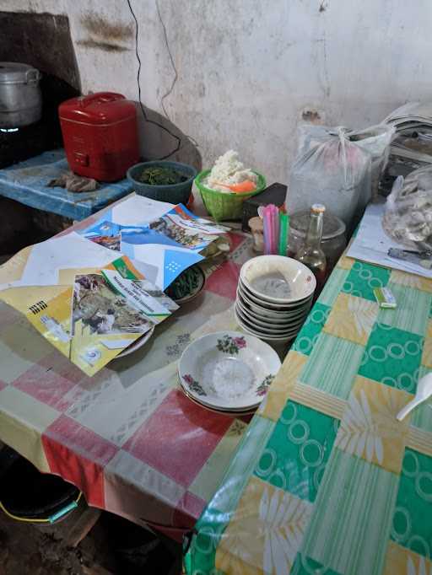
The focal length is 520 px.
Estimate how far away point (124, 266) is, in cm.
132.3
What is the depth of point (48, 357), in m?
1.16
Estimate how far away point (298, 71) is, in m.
1.89
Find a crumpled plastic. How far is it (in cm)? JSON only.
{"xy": [337, 169], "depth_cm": 140.6}
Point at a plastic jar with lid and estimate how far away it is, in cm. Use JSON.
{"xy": [328, 235], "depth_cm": 134.2}
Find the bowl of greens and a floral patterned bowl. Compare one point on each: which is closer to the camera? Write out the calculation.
Bowl of greens: at (163, 180), depth ≈ 176.8 cm
Floral patterned bowl: at (228, 370), depth ≈ 112.8 cm
Depths: 112.8 < 176.8
Closer: floral patterned bowl
